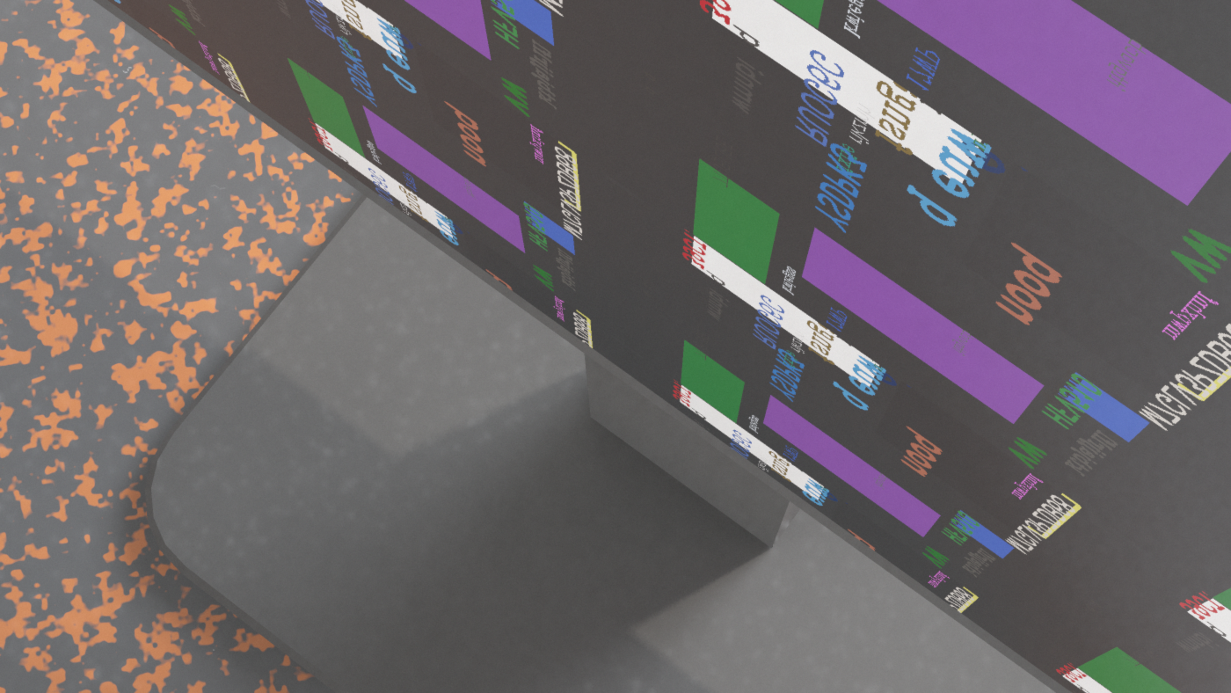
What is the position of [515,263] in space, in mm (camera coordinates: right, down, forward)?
(-18, -15, 360)

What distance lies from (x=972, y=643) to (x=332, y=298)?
179 millimetres

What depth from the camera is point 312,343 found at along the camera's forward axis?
19.81 inches

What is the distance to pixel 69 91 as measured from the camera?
20.96 inches

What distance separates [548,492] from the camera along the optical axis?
19.39 inches

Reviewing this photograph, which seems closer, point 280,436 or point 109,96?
point 280,436

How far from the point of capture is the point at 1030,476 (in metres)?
0.268

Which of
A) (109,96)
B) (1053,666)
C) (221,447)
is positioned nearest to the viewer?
(1053,666)

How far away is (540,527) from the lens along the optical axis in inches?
19.30

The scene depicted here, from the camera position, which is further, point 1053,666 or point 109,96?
point 109,96

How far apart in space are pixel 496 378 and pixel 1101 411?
283mm

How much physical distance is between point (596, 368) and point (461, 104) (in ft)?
0.509

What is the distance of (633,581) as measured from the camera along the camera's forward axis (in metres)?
0.486

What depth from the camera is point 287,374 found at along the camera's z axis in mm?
501

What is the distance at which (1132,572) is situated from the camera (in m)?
0.275

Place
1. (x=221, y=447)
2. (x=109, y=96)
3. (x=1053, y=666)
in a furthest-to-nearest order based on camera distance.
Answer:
1. (x=109, y=96)
2. (x=221, y=447)
3. (x=1053, y=666)

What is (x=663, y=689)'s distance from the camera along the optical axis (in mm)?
480

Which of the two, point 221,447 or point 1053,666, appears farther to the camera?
point 221,447

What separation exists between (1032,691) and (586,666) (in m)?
0.107

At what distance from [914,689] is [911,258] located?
270 millimetres

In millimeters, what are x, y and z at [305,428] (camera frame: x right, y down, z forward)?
(-77, 20, 497)

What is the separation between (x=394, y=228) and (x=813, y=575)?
137 mm

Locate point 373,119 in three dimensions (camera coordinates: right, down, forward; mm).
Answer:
(-41, -38, 339)
